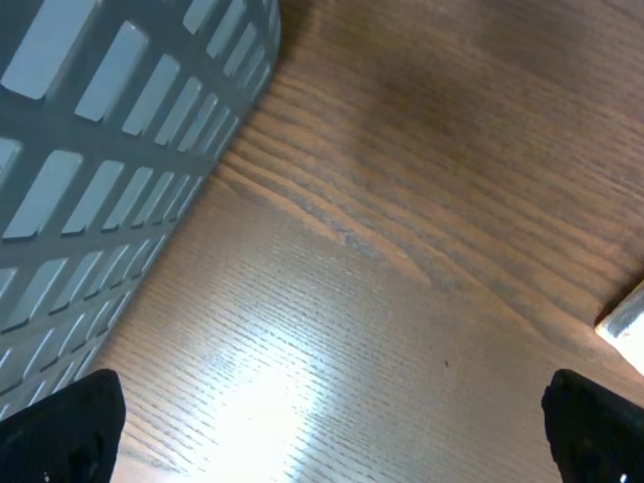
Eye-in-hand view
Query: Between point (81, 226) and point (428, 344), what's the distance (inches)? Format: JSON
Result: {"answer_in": 7.9}
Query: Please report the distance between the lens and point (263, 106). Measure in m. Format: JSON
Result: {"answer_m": 0.278}
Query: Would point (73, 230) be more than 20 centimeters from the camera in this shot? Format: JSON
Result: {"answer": false}
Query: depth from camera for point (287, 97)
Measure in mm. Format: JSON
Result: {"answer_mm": 276}
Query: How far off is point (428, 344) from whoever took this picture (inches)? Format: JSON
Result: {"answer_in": 10.6}
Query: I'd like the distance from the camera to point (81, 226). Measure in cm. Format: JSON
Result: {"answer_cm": 16.1}
